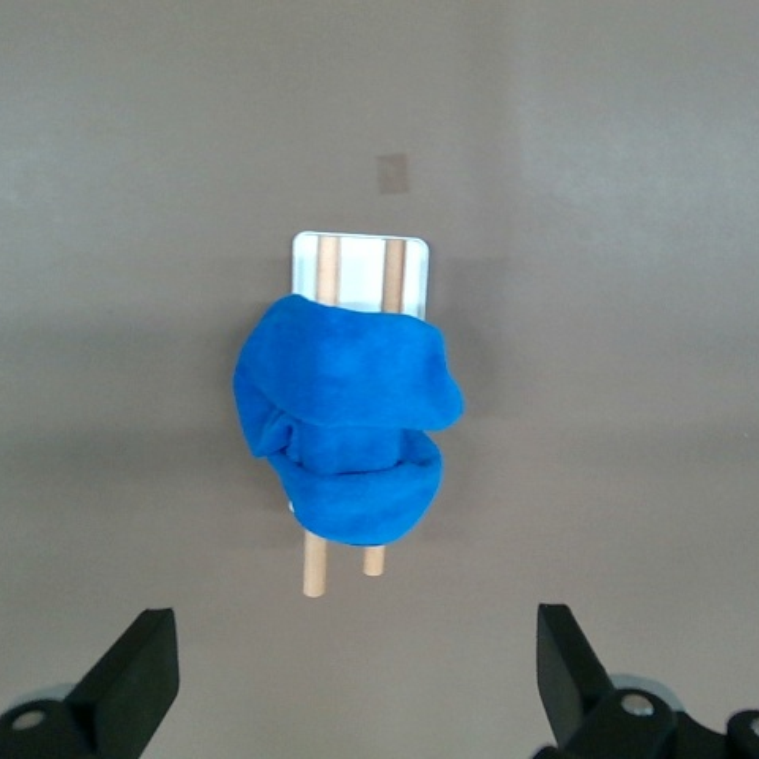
how wide would u say the towel at pixel column 339, row 388 is
A. 58.6 centimeters
B. 29.0 centimeters
C. 14.3 centimeters
D. 7.1 centimeters
C
Looking at this photo, what's the depth of the towel at pixel column 339, row 388?
A. 10.5 centimeters
B. 19.8 centimeters
C. 5.5 centimeters
D. 37.4 centimeters
D
